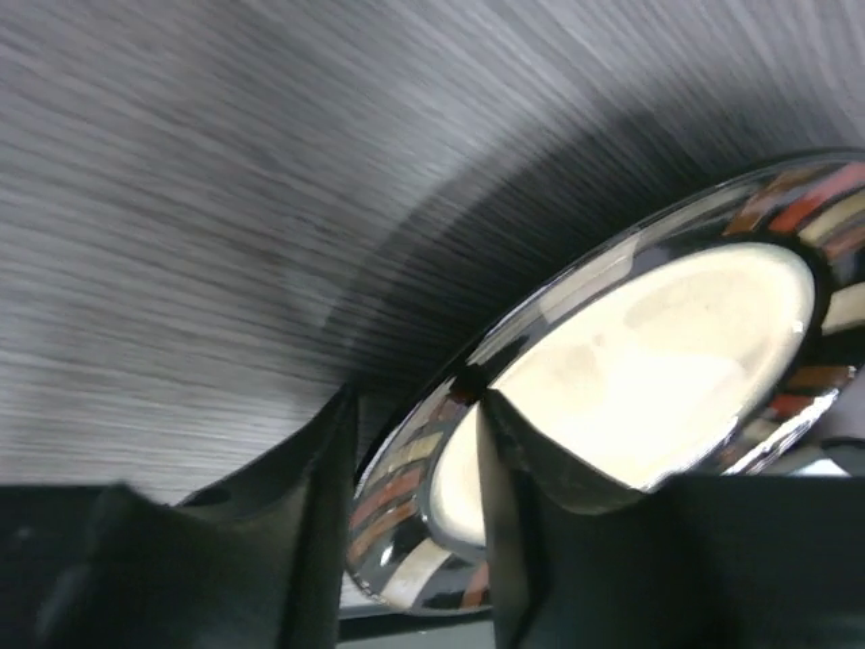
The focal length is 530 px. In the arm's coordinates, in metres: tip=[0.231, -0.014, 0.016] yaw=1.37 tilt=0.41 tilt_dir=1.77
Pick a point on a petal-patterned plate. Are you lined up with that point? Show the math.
Petal-patterned plate: at (800, 206)
Spot straight below the gripper: (421, 392)
Offset right in the image: about 0.098 m
Offset up in the image: about 0.048 m
Image right, in the arm's axes = (cos(yaw), sin(yaw)) = (cos(1.37), sin(1.37)) = (0.199, 0.980)
Image up, in the arm's axes = (-sin(yaw), cos(yaw)) = (-0.980, 0.199)
Move = offset right * image right + offset up * image up = 0.098 * (0.199, 0.980) + 0.048 * (-0.980, 0.199) = (-0.028, 0.106) m
Target = tip + move = (0.231, -0.014) + (-0.028, 0.106) = (0.203, 0.092) m
Distance to move = sqrt((-0.028)^2 + 0.106^2) = 0.110 m
Lined up (within 0.02 m)? 0.110 >= 0.02, so no
